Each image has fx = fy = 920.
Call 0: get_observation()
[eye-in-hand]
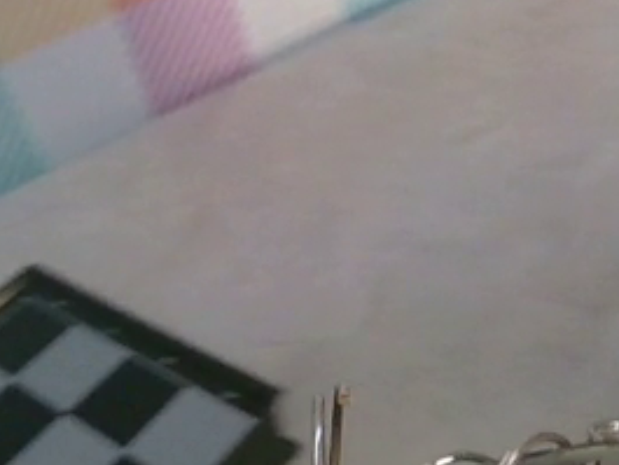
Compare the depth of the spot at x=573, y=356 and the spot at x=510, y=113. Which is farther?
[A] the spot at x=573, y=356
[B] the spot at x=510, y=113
[B]
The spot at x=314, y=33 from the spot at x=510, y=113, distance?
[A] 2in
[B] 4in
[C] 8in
[C]
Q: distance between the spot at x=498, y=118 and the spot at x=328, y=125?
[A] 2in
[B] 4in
[B]
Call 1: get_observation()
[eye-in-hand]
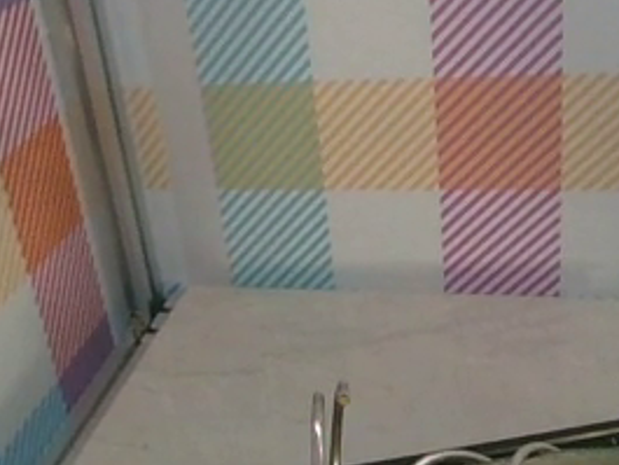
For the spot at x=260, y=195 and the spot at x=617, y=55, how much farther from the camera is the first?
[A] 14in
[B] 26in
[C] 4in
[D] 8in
[C]
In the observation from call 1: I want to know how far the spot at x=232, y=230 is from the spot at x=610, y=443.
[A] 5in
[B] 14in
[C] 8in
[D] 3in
[B]
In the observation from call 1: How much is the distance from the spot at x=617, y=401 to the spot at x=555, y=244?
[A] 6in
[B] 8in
[A]
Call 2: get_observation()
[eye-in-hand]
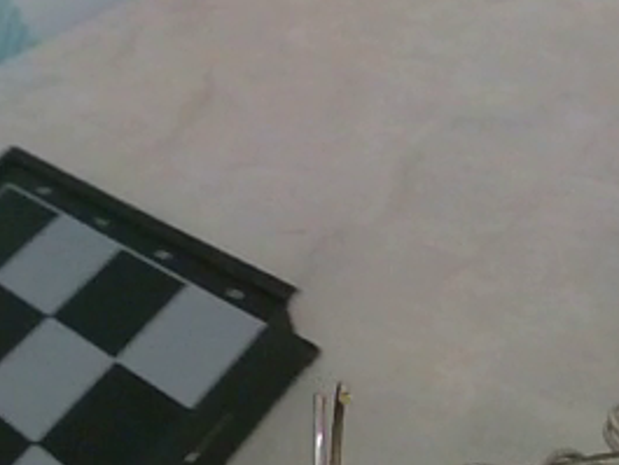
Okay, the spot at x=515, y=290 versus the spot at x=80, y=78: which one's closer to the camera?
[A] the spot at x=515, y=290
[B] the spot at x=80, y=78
[A]
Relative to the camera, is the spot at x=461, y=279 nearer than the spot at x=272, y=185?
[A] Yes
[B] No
[A]
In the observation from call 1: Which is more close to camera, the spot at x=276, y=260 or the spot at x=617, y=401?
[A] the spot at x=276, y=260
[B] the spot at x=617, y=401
[B]
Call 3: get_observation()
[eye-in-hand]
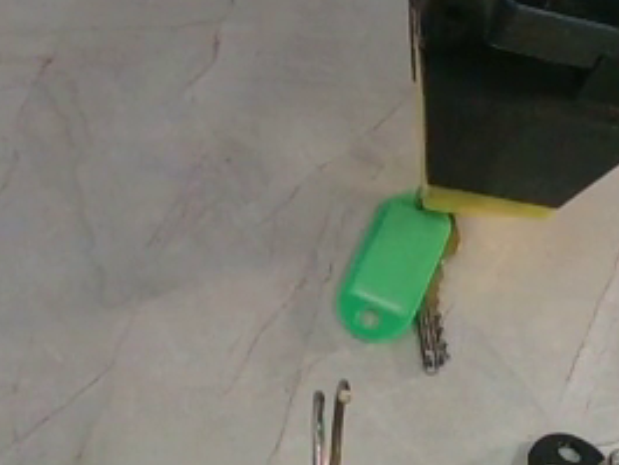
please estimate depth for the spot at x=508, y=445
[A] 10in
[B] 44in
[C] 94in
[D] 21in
[A]
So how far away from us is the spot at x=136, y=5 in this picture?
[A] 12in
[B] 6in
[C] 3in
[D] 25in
[A]
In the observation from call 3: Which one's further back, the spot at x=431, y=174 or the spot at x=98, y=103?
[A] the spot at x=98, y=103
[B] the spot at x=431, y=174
[A]
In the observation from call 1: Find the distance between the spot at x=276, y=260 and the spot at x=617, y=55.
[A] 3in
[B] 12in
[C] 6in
[B]
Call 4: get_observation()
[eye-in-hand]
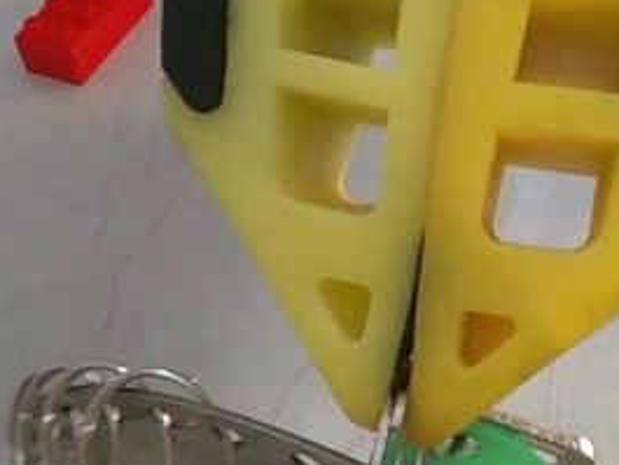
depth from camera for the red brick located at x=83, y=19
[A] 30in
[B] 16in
[B]
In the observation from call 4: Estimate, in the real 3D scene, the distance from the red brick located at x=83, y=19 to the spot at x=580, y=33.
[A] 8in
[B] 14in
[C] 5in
[B]
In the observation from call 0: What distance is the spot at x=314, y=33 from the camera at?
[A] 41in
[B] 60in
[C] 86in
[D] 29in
[D]
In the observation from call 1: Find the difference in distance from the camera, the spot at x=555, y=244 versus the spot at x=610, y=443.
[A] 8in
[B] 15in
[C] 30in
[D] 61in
[A]
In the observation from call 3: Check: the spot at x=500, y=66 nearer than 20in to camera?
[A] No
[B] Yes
[B]
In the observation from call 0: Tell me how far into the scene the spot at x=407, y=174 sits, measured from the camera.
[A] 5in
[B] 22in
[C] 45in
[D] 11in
[B]
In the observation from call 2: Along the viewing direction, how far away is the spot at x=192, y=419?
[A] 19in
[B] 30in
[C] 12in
[C]
